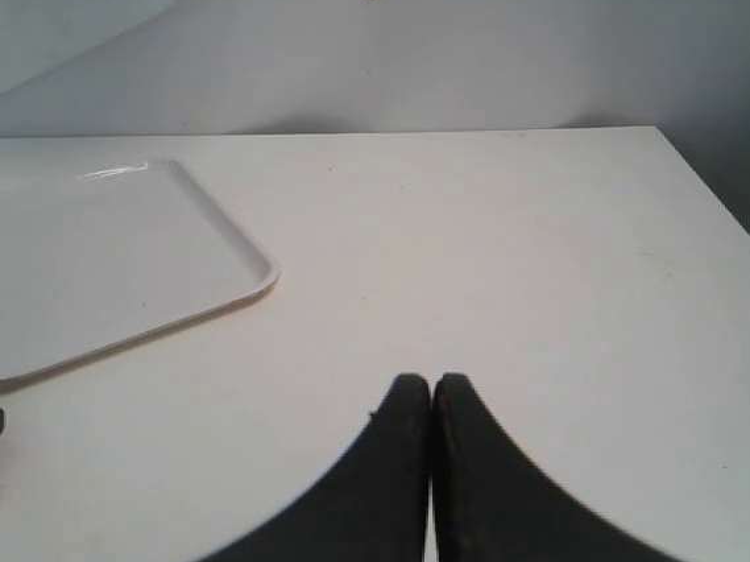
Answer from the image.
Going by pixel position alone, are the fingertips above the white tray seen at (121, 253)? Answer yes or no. No.
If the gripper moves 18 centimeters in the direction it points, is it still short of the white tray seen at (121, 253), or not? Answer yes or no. Yes.
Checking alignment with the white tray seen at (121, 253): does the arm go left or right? Left.
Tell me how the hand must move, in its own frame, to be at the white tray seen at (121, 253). Left: 22.1 centimeters, down: 8.4 centimeters, forward: 36.6 centimeters.
